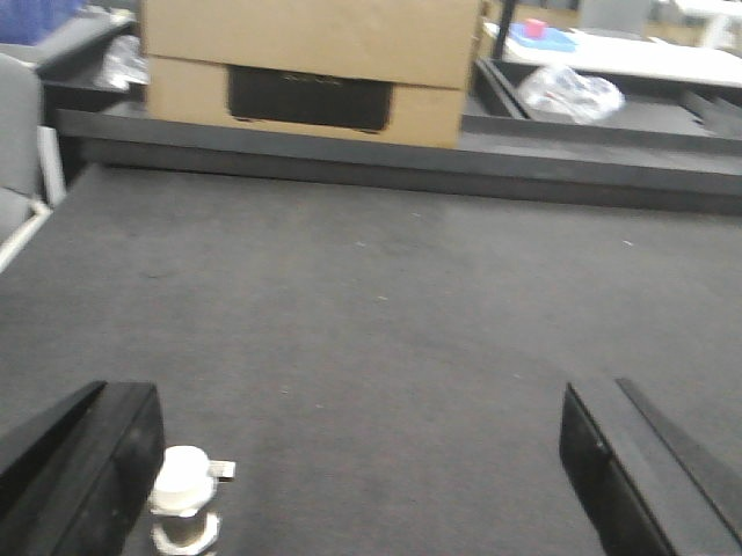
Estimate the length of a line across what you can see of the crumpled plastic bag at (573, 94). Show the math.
Real size ≈ 27.5 cm
Edges: (516, 88), (624, 100)
Apparent size = sqrt((624 - 516)^2 + (100 - 88)^2) = 109 px
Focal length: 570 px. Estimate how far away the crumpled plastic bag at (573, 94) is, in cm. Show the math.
Distance = focal length * real size / apparent size = 570 * 27.5 / 109 = 143.8 cm
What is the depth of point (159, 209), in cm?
77.1
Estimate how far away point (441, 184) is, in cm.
88.8
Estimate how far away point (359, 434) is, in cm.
49.9
